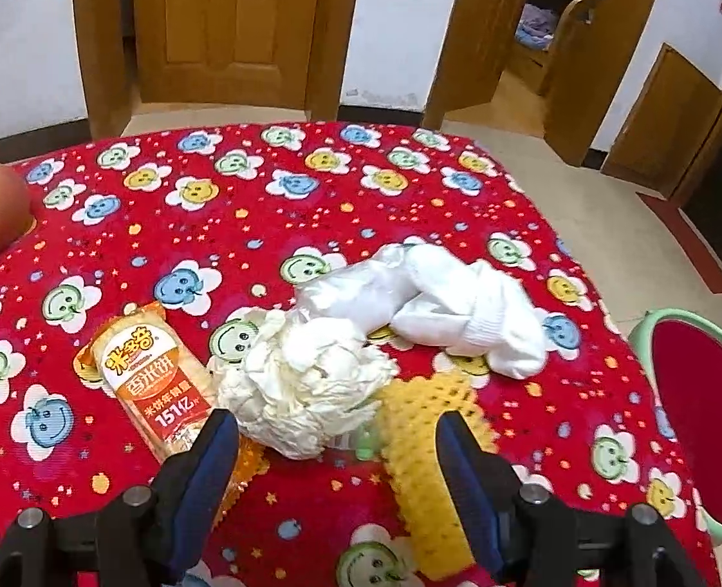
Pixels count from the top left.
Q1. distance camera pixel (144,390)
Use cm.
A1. 14.0 cm

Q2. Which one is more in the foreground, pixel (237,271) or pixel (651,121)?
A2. pixel (237,271)

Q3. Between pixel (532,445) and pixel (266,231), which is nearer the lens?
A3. pixel (532,445)

